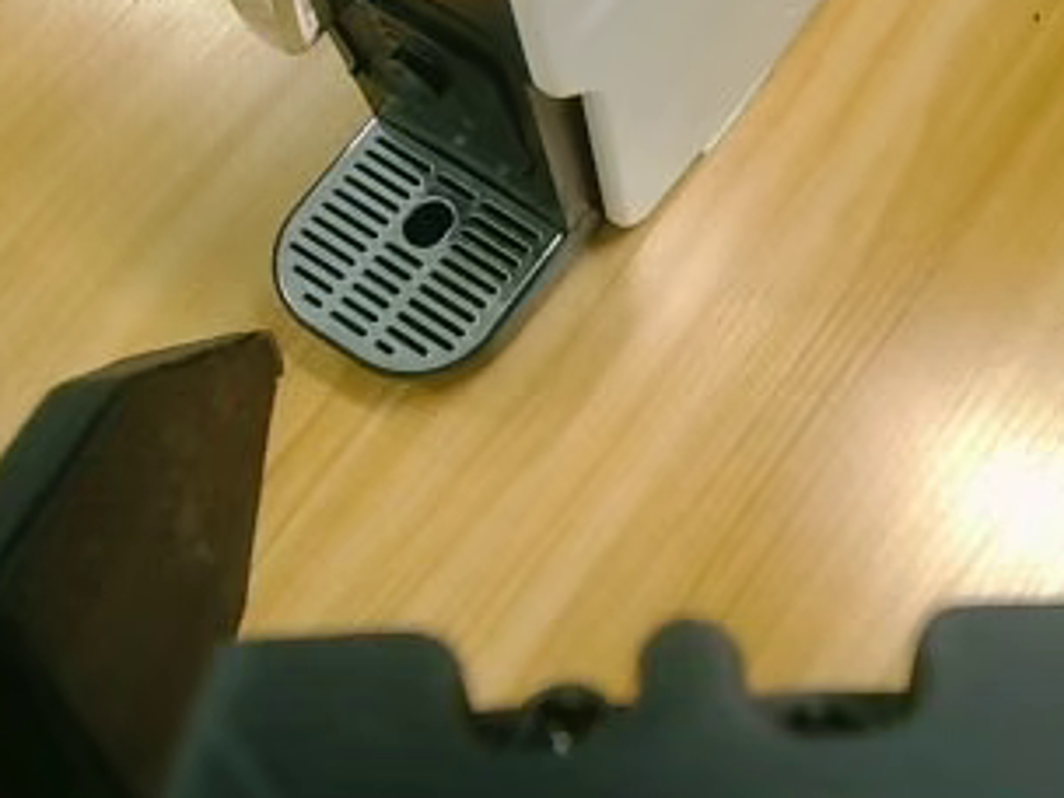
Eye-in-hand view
Q: I'd like to know the width of the metal drip grate. In meters, please.
A: 0.082 m.
